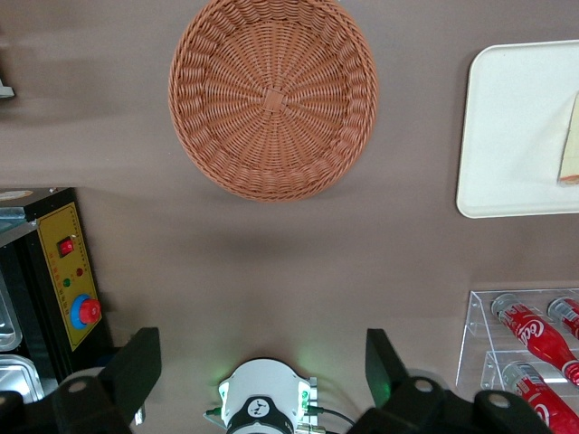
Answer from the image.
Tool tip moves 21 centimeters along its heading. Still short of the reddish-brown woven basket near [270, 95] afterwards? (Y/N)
Y
